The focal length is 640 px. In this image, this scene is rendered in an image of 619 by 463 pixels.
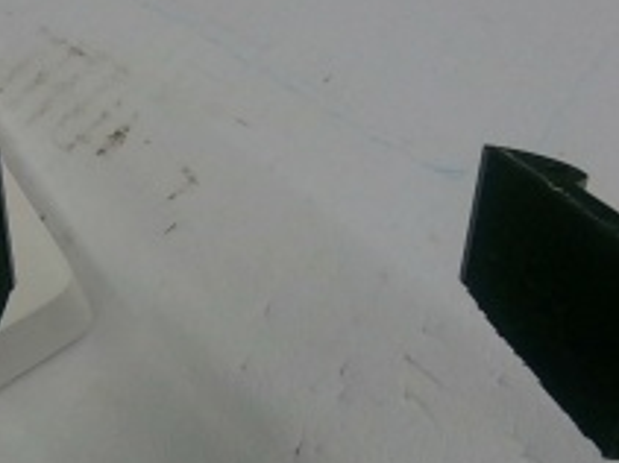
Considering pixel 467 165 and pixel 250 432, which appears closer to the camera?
pixel 250 432

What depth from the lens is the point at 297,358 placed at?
19.1 cm

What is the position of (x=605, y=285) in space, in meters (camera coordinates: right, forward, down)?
(0.036, 0.088, 0.007)

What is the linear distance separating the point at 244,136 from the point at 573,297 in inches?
6.15

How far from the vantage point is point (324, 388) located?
187 mm

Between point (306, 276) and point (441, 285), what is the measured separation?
0.041 m

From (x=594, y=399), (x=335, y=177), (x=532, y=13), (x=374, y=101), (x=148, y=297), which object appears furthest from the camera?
(x=532, y=13)

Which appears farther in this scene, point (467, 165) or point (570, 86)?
point (570, 86)

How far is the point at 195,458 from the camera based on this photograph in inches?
6.77

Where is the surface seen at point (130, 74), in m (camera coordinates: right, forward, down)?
(-0.070, 0.241, -0.062)

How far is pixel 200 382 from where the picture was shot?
0.183m

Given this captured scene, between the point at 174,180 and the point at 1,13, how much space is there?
0.119 m

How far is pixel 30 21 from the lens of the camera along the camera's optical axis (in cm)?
25.2

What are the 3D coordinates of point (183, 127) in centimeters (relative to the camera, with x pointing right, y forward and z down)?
(-4.7, 23.1, -3.8)

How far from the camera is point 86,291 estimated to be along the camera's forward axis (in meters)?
0.193

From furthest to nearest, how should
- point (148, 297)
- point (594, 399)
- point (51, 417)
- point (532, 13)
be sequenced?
point (532, 13) > point (148, 297) > point (51, 417) > point (594, 399)

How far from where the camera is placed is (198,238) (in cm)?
20.7

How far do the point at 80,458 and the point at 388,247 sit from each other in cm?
11.4

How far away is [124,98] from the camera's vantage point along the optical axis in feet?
0.772

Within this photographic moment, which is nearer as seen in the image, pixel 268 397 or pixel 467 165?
pixel 268 397

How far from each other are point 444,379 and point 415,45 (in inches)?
5.36

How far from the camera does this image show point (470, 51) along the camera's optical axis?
0.265 metres

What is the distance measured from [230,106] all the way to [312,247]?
0.066 metres
